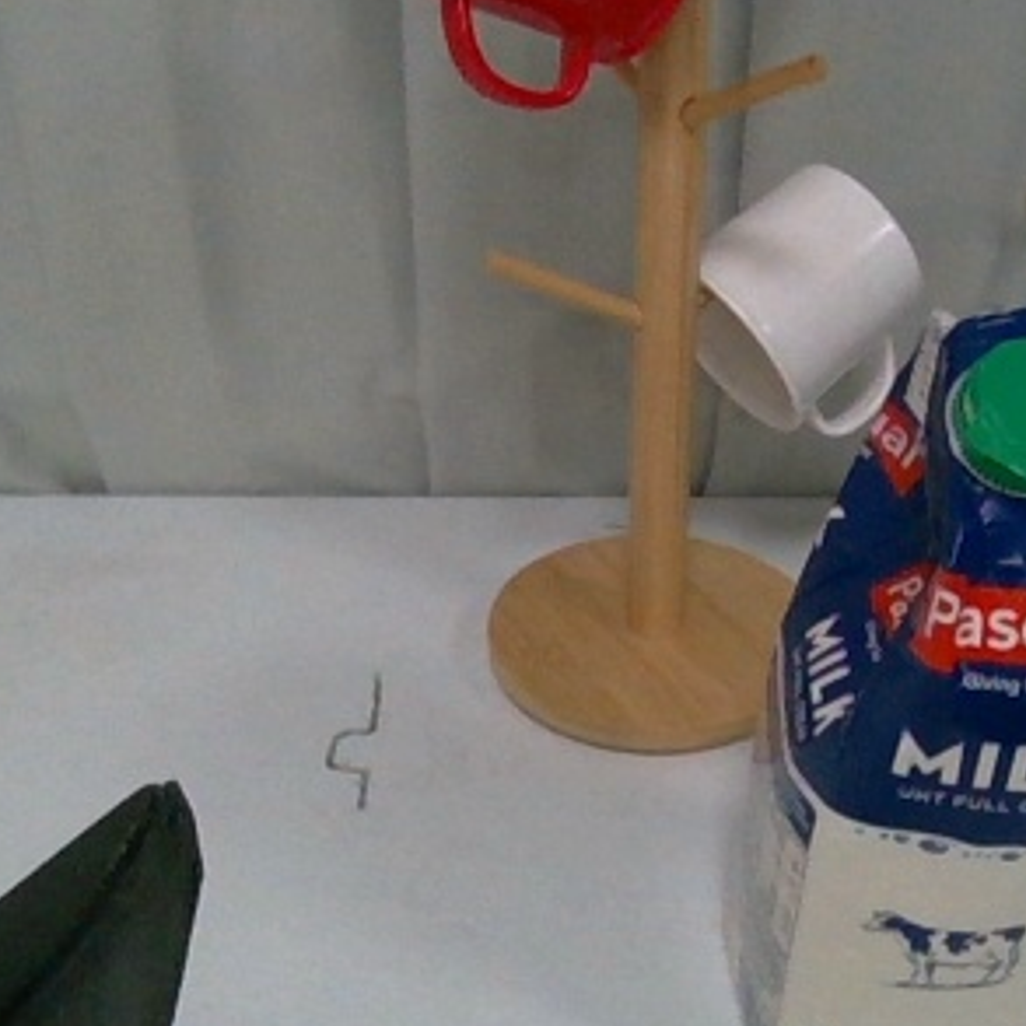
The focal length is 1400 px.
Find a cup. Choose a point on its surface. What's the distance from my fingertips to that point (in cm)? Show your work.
Where the fingertips would meet: pixel (739, 799), depth ≈ 10.2 cm
Cup: pixel (814, 288), depth ≈ 46.3 cm
Ahead = object depth - fingertip depth = 46.3 - 10.2 = 36.1 cm
Right of the fingertips ≈ 5.6 cm
Down from the fingertips ≈ -9.3 cm
Total distance = sqrt(ahead^2 + right^2 + down^2) = sqrt(36.1^2 + 5.6^2 + (-9.3)^2) = 37.7 cm
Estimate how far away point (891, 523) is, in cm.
33.8
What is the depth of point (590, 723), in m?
0.49
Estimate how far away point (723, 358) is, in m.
0.51
